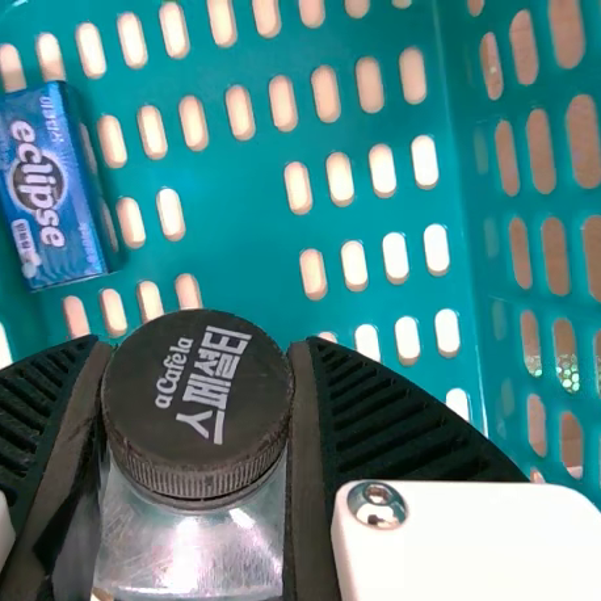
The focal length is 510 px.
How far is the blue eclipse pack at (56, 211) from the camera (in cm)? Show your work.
Physical size ~ 7.5 cm
Endpoints: (21, 90), (76, 280)
Apparent size = sqrt((76 - 21)**2 + (280 - 90)**2) = 198 px
Distance from the camera = focal length * physical size / apparent size = 510 * 7.5 / 198 = 19.3 cm
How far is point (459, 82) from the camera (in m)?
0.20
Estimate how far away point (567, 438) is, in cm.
18.0
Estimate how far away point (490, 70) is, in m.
0.18
